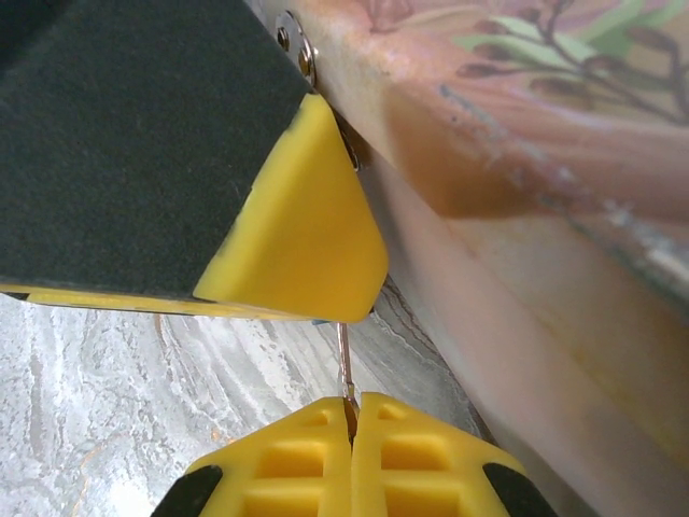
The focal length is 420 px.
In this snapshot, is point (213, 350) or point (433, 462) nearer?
point (433, 462)

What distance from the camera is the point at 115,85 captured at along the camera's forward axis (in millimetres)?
50

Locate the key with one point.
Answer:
(345,372)

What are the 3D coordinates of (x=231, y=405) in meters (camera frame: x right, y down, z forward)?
(-0.042, 0.054, 0.154)

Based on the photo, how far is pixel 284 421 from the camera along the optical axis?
78 millimetres

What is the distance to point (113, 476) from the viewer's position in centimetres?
14.9

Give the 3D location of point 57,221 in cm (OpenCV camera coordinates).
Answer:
(-3.2, -0.4, 4.6)

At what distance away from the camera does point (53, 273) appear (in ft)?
0.150

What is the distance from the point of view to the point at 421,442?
0.071 meters

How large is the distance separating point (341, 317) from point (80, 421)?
14.1cm

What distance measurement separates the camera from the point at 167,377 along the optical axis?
0.538 feet

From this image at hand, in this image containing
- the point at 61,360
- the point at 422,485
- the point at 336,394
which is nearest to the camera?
the point at 422,485

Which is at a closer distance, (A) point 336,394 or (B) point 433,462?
(B) point 433,462

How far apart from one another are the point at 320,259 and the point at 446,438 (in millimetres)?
36

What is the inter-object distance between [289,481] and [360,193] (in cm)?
4.7

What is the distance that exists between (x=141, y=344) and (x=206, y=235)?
5.62 inches

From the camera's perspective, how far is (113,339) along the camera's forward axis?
17.7cm

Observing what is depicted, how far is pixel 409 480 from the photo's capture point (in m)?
0.059
